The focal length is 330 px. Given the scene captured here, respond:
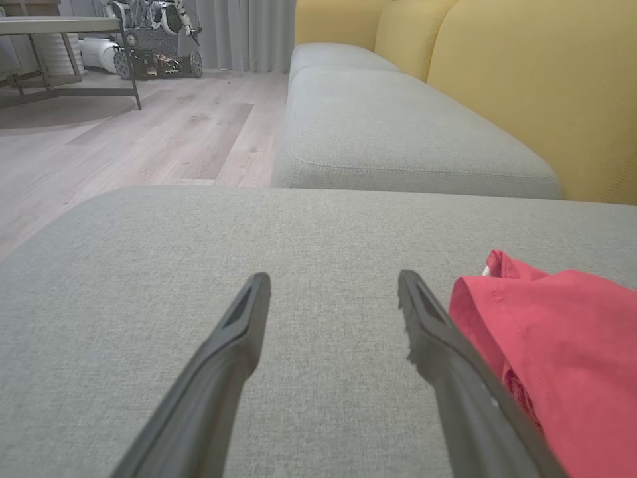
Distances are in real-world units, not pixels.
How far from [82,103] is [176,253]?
2380mm

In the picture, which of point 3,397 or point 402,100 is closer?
point 3,397

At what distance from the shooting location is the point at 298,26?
8.358ft

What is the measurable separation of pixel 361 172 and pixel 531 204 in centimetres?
27.1

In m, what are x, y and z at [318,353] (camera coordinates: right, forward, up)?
(0.000, 0.195, -0.070)

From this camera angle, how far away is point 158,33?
277.5cm

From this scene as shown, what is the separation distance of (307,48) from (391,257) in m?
2.357

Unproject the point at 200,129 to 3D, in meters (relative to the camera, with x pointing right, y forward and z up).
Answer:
(-0.622, 1.747, 0.578)

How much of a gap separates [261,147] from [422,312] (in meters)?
1.576

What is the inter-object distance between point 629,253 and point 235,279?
0.369m

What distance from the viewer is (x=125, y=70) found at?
8.819 feet

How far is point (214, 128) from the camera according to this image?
5.839 ft

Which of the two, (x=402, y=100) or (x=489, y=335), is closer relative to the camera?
(x=489, y=335)

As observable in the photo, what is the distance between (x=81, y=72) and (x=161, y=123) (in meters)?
1.548

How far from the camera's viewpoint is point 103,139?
1.549 meters

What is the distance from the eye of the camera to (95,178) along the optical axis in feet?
3.952

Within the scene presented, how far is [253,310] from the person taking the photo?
8.7 centimetres

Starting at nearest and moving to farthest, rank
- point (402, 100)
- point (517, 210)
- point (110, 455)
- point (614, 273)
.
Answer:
1. point (110, 455)
2. point (614, 273)
3. point (517, 210)
4. point (402, 100)

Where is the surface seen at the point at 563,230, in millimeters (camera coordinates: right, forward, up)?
(259, 329, 9)

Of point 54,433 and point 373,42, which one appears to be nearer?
point 54,433

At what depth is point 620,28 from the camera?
1.812 ft

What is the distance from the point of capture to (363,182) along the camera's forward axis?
0.567 m

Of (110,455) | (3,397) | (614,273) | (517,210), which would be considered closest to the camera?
(110,455)
